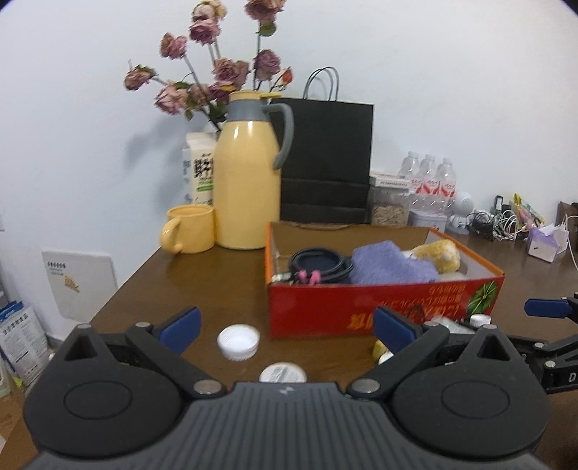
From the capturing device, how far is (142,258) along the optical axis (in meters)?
0.819

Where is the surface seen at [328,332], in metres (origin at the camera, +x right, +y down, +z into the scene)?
(0.045, 0.099, 0.285)

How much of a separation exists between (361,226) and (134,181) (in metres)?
0.685

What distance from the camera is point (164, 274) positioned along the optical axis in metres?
0.417

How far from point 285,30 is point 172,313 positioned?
75.9cm

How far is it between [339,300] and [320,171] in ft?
1.419

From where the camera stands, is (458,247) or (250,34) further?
(250,34)

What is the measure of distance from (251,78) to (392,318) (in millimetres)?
599

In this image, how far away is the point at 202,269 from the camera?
17.49 inches

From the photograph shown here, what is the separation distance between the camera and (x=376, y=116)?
27.08 inches

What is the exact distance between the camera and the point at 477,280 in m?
0.278

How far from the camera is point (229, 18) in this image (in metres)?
0.573

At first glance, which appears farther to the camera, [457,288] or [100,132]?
[100,132]

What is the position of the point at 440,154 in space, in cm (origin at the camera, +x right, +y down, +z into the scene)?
(48.0, -27.5, 72.1)

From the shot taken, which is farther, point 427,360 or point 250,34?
point 250,34

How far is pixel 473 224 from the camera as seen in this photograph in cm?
74.5

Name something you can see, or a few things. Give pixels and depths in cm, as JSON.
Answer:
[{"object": "yellow mug", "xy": [190, 233], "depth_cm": 48.9}, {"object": "yellow thermos jug", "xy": [249, 180], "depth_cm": 49.1}, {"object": "white cap", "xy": [238, 342], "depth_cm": 25.7}, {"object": "black paper bag", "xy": [325, 162], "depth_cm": 62.7}]

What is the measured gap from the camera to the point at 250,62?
0.628 metres
